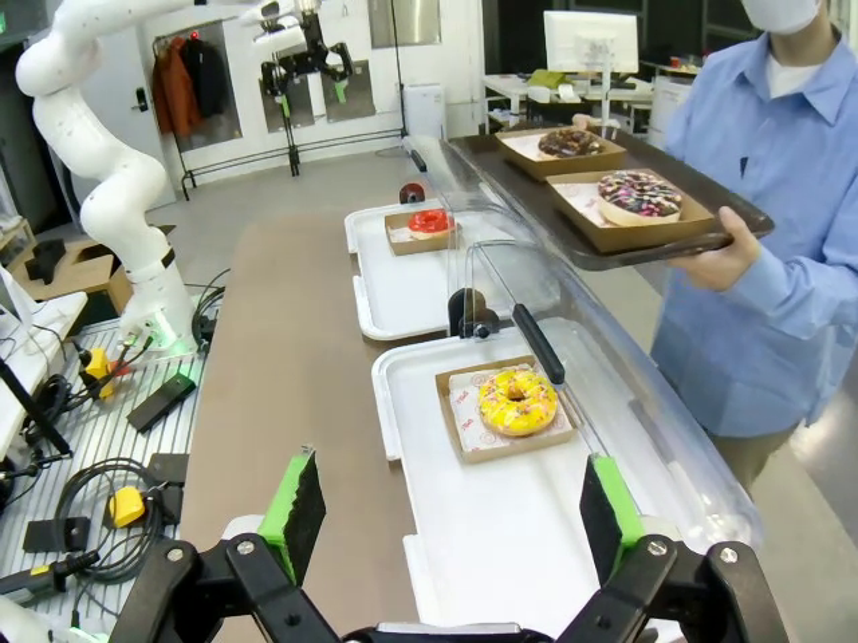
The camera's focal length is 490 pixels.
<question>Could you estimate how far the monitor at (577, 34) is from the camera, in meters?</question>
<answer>2.142 m.</answer>
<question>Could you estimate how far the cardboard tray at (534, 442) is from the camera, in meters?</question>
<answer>0.527 m.</answer>
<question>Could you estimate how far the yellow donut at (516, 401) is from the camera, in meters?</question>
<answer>0.563 m.</answer>
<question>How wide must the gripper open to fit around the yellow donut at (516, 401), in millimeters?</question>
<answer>91 mm.</answer>
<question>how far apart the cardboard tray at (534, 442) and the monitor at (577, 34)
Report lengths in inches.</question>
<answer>95.1 in.</answer>
